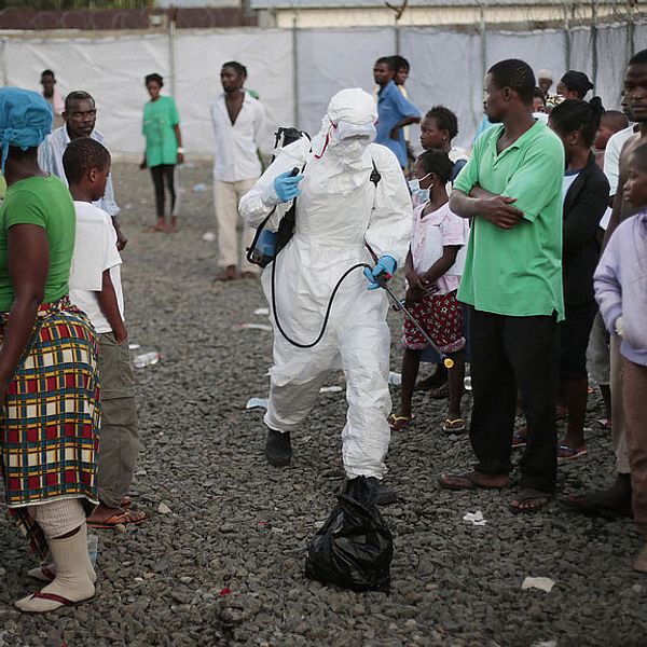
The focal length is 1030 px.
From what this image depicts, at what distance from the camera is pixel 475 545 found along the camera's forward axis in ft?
15.1

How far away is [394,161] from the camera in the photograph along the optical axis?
17.3 ft

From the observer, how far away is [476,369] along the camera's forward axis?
508 cm

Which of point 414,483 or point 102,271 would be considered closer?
point 102,271

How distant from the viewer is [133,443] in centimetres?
469

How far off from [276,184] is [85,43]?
17.1 metres

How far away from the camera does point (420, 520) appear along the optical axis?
16.0 feet

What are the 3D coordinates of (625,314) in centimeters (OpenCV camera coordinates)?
(121, -4, 411)

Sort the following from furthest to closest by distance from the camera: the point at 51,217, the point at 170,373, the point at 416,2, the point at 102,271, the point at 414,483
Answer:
1. the point at 416,2
2. the point at 170,373
3. the point at 414,483
4. the point at 102,271
5. the point at 51,217

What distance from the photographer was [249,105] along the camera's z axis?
431 inches

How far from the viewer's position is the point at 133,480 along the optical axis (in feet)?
18.0

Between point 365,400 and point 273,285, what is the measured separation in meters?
0.86

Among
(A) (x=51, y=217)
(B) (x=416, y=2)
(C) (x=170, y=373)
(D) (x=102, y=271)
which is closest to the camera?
(A) (x=51, y=217)

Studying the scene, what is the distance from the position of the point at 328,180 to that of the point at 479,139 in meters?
0.77

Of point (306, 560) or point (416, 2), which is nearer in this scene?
point (306, 560)

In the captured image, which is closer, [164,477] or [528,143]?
[528,143]

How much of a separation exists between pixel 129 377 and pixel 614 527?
7.58 feet

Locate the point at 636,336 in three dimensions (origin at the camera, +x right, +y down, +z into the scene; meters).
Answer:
(1.23, 0.05, 4.05)

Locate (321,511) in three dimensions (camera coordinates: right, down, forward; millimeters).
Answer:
(-8, 922, 5039)

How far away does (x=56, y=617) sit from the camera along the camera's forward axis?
13.0 feet

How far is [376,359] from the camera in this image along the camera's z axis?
16.2 ft

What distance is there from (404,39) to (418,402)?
12168 mm

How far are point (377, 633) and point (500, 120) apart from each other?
243 centimetres
